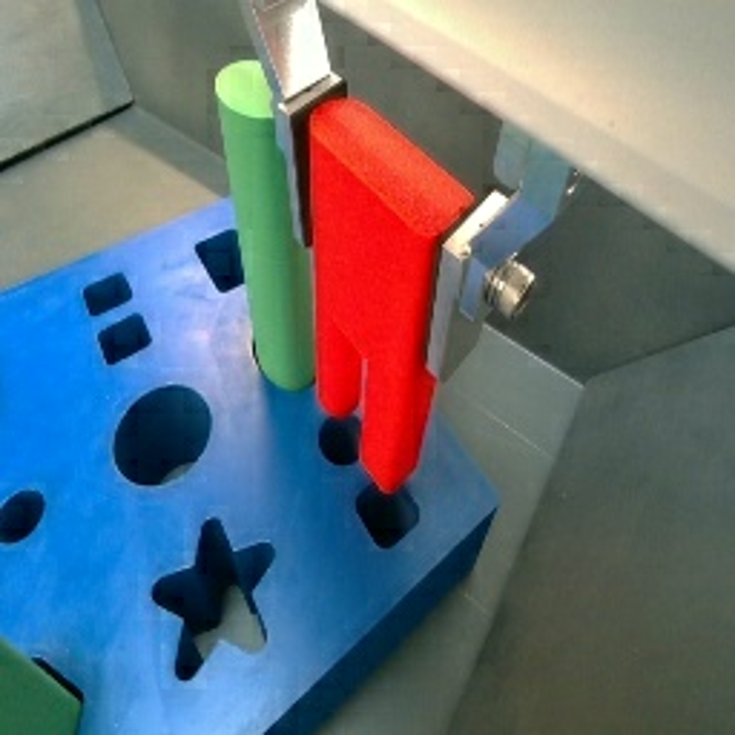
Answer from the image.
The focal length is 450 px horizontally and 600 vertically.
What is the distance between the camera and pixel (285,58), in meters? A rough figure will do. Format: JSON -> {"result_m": 0.12}
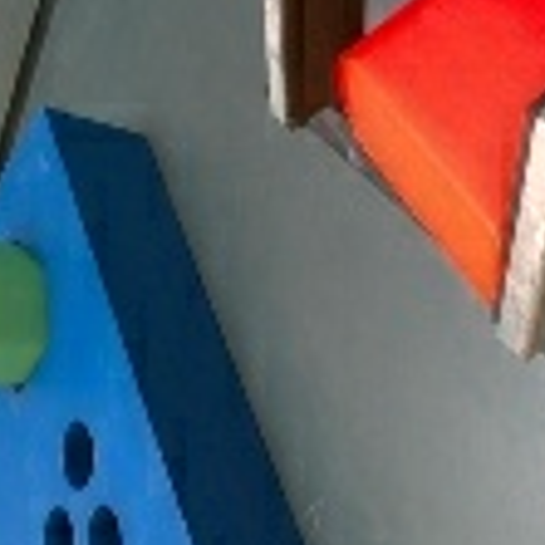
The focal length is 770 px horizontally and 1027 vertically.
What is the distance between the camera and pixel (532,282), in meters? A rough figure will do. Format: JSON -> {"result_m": 0.13}
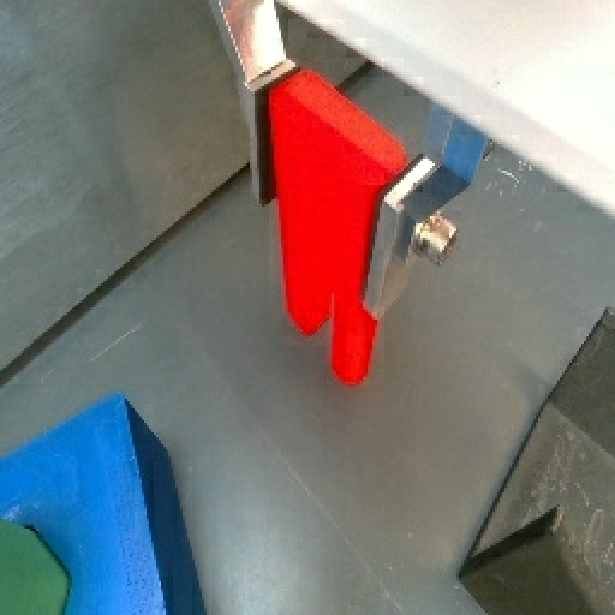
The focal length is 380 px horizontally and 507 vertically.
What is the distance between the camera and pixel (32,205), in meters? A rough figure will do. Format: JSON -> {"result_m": 0.20}
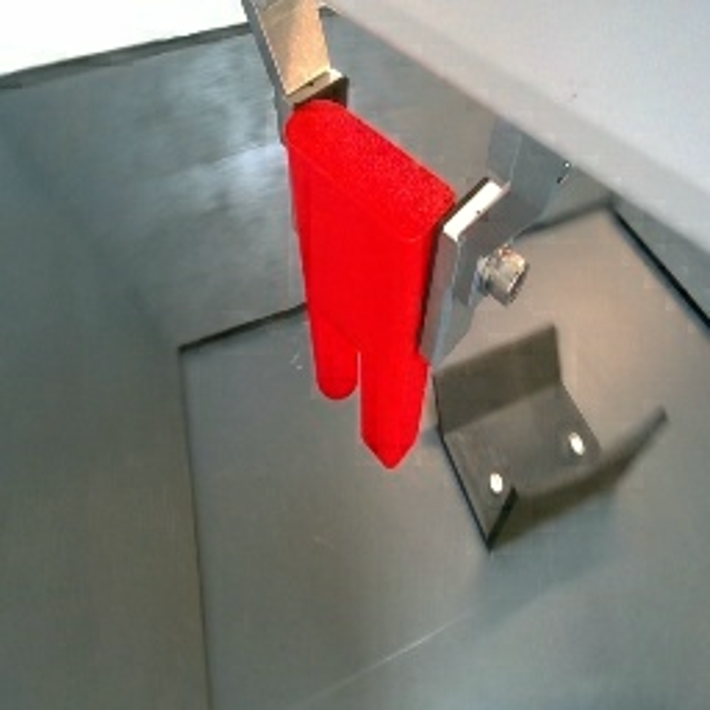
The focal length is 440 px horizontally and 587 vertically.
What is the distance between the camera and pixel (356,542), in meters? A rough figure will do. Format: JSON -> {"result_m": 0.33}
